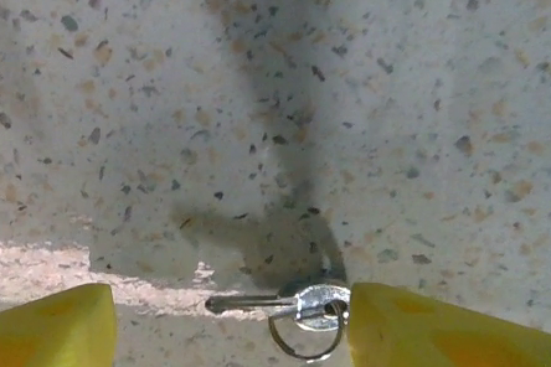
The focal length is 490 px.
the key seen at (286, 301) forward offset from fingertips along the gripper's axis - 0.3 inches
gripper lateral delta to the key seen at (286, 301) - 0.5 inches to the right
